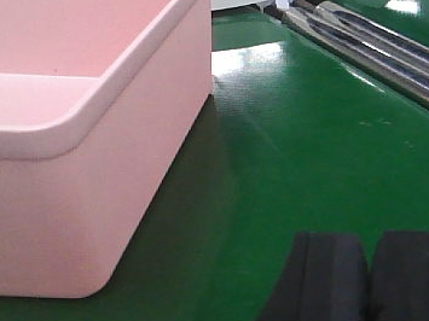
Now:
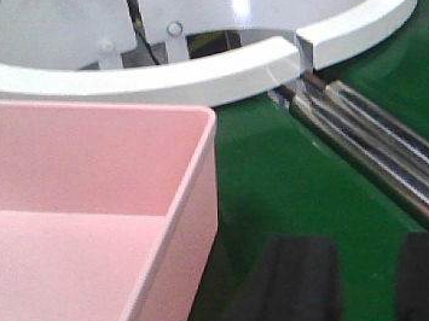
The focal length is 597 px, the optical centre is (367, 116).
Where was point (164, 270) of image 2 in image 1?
[163, 59]
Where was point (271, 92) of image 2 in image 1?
[262, 10]
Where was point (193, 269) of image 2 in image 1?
[188, 101]
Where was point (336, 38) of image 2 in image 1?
out of view
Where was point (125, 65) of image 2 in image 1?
hidden
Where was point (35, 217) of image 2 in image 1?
[34, 78]
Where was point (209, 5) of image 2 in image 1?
out of view
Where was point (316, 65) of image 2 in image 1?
out of view
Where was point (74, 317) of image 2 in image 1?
hidden
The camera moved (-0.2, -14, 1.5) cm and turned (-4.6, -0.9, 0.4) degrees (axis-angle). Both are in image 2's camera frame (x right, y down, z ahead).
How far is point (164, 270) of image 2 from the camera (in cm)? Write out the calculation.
Same point in image 1: (163, 59)
Lens distortion: small
With the camera's turn undone = (163, 59) rotated by (4.6, 0.9, -0.4) degrees = (171, 12)
Parallax in y = 12 - 270 = -258 px
Pixels from centre = 12 - 116 = -104 px
Depth = (focal length · move down - pixels from centre · move ahead) / parallax = (597 · (-14) - (-104) · 1.5) / (-258) = (-8358 - (-156)) / (-258) = -8202 / (-258) = 31.8 cm
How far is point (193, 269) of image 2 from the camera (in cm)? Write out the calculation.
Same point in image 1: (188, 101)
Lens distortion: small
With the camera's turn undone = (188, 101) rotated by (4.6, 0.9, -0.4) degrees = (197, 54)
Parallax in y = 54 - 269 = -215 px
Pixels from centre = 54 - 116 = -62 px
Depth = (focal length · move down - pixels from centre · move ahead) / parallax = (597 · (-14) - (-62) · 1.5) / (-215) = (-8358 - (-93)) / (-215) = -8265 / (-215) = 38.4 cm
